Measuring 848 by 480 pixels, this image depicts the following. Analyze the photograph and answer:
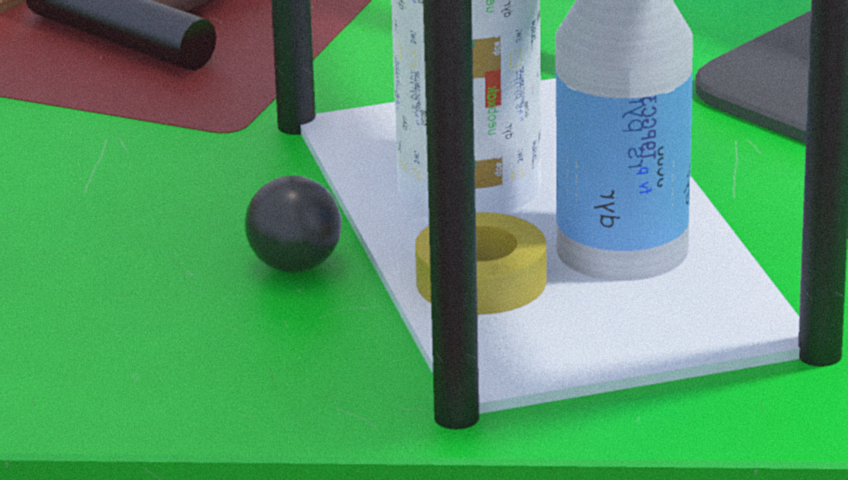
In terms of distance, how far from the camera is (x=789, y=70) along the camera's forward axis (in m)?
1.538

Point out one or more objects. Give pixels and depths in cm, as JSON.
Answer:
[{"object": "ball", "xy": [292, 224], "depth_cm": 136.9}]

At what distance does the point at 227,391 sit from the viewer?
131.0cm

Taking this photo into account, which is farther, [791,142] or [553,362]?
[791,142]

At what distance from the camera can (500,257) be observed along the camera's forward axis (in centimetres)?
138.4

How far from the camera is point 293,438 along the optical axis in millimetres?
1277

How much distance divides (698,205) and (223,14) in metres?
0.321

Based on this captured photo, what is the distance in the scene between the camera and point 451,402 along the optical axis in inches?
50.15

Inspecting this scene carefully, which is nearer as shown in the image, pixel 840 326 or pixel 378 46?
pixel 840 326

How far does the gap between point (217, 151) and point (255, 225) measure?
131 mm

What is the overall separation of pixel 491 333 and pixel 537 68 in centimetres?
14.2

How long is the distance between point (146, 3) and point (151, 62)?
3.0cm

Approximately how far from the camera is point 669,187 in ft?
4.452

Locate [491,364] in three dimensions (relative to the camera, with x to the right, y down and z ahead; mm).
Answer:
(28, 52, 1314)

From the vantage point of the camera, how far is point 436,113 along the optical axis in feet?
3.976

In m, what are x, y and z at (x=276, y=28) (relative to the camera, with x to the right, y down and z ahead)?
(-0.070, -0.100, 1.489)

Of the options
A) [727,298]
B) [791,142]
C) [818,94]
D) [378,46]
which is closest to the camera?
[818,94]

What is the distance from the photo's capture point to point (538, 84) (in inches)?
55.91
